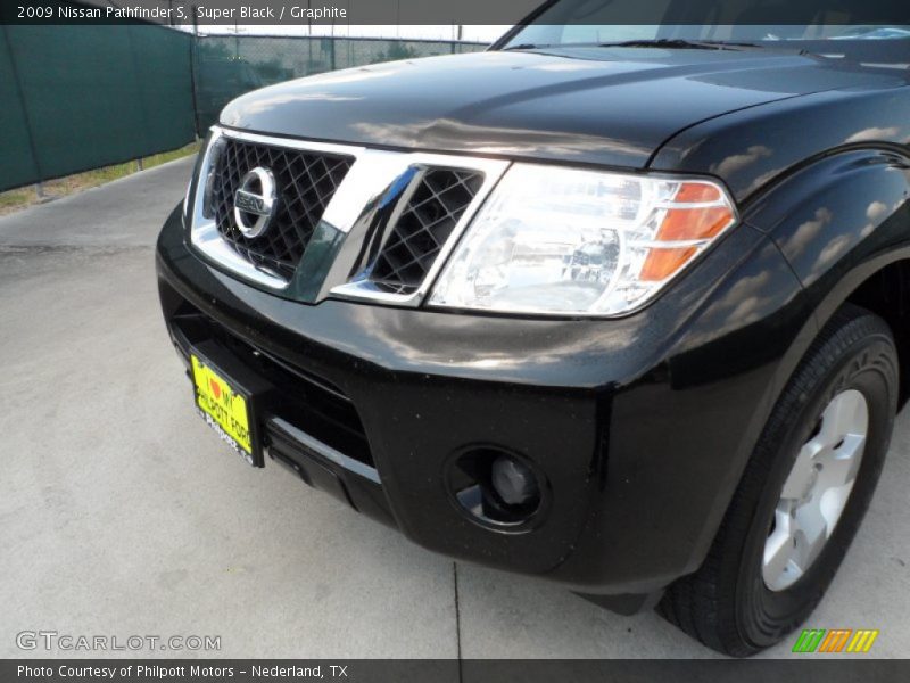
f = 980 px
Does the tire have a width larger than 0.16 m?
yes
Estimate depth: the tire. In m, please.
1.70
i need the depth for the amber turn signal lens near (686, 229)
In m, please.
1.60
